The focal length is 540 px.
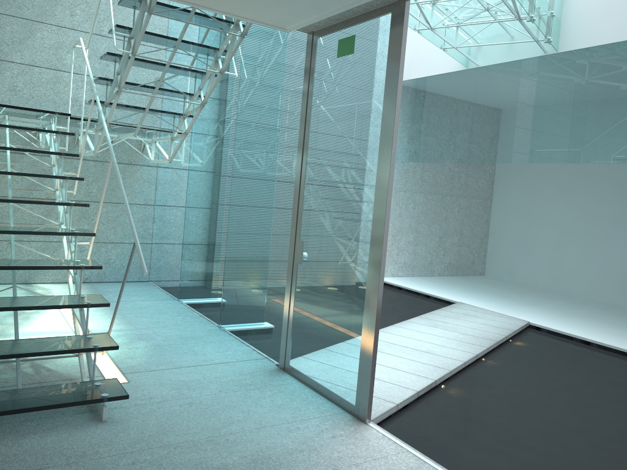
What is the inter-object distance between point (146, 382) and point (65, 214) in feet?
4.24

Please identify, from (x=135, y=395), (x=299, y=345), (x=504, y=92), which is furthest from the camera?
(x=504, y=92)

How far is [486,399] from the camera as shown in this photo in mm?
3277

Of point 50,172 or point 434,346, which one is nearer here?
point 434,346

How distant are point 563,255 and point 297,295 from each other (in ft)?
18.5

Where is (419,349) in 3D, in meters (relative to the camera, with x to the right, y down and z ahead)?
(0.79, 0.99, 4.04)

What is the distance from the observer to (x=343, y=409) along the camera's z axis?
9.12 feet

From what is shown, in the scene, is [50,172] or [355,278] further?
[50,172]

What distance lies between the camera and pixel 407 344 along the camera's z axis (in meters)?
4.14

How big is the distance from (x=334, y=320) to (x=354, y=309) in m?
0.20

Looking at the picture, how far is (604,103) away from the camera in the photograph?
4.86 m

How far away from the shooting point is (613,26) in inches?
190

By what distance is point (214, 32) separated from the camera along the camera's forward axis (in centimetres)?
453

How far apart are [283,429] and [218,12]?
83.4 inches

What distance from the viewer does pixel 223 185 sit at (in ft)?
13.8

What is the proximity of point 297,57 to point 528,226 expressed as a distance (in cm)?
583

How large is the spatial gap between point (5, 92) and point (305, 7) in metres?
3.49

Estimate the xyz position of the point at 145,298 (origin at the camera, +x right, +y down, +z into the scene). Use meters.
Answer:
(-1.52, 0.75, 4.91)

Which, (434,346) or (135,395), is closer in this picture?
(135,395)

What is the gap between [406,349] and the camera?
158 inches

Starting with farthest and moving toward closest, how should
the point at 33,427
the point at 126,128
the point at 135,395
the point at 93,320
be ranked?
the point at 126,128, the point at 93,320, the point at 135,395, the point at 33,427

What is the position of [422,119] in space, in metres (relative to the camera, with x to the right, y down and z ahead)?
(1.36, -1.21, 6.77)

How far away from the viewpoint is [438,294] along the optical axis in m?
6.50
